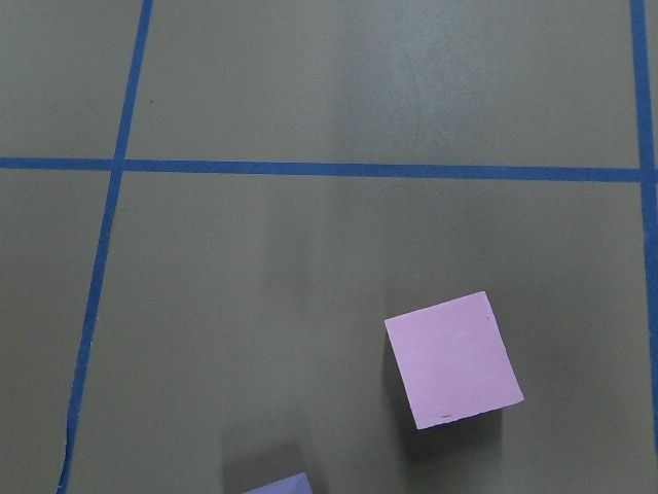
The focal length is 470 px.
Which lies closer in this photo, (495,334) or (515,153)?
(495,334)

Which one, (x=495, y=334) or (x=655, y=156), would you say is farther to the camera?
(x=655, y=156)

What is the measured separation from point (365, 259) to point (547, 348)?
0.135m

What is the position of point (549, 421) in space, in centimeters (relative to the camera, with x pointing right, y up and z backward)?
(14.2, -11.4, -30.6)

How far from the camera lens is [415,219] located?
34.5 cm

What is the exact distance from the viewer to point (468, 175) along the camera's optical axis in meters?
0.346

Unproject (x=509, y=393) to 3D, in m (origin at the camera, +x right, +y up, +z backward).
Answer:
(0.098, -0.080, -0.257)

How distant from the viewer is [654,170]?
32.7cm

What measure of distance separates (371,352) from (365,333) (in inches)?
0.53

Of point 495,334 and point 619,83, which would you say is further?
point 619,83

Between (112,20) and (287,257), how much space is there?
27.5 centimetres

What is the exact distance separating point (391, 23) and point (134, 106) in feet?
0.735

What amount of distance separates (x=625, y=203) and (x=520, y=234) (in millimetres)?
73

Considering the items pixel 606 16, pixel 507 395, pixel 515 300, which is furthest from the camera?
pixel 606 16

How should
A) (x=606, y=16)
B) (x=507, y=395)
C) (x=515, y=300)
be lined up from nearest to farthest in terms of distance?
(x=507, y=395), (x=515, y=300), (x=606, y=16)

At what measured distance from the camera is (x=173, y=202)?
0.377 meters

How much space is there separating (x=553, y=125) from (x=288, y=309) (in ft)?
0.770

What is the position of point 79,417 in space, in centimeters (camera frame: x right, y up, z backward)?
(-18.6, -12.8, -35.2)

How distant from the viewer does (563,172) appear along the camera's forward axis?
336 millimetres

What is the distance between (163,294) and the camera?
362mm

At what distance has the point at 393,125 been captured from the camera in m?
0.362

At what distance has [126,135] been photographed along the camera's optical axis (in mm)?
396

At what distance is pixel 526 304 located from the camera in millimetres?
322
